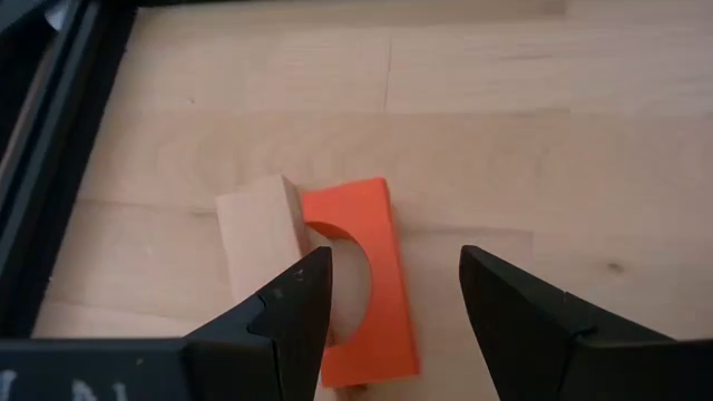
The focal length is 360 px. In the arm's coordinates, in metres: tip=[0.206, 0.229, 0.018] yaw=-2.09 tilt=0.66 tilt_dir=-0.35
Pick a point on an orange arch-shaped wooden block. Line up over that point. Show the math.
Orange arch-shaped wooden block: at (388, 284)
Spot straight below the gripper: (392, 266)
Offset right in the picture ≈ -0.001 m
Offset up in the picture ≈ -0.005 m
Picture right, in the arm's axes = (cos(yaw), sin(yaw)) = (cos(-2.09), sin(-2.09)) = (-0.496, -0.868)
Picture up, in the arm's axes = (-sin(yaw), cos(yaw)) = (0.868, -0.496)
Move = offset right * picture right + offset up * picture up = -0.001 * (-0.496, -0.868) + (-0.005) * (0.868, -0.496) = (-0.004, 0.003) m
Target = tip + move = (0.206, 0.229) + (-0.004, 0.003) = (0.202, 0.232) m
Length of the move = sqrt((-0.004)^2 + 0.003^2) = 0.005 m
Lined up already (within 0.02 m)? 0.005 < 0.02, so yes
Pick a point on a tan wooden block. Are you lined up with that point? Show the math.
Tan wooden block: at (259, 236)
Spot straight below the gripper: (392, 266)
Offset right in the picture ≈ -0.049 m
Offset up in the picture ≈ 0.013 m
Picture right, in the arm's axes = (cos(yaw), sin(yaw)) = (cos(-2.09), sin(-2.09)) = (-0.496, -0.868)
Picture up, in the arm's axes = (-sin(yaw), cos(yaw)) = (0.868, -0.496)
Move = offset right * picture right + offset up * picture up = -0.049 * (-0.496, -0.868) + 0.013 * (0.868, -0.496) = (0.036, 0.036) m
Target = tip + move = (0.206, 0.229) + (0.036, 0.036) = (0.242, 0.265) m
Length of the move = sqrt(0.036^2 + 0.036^2) = 0.051 m
Lined up (within 0.02 m)? 0.051 >= 0.02, so no
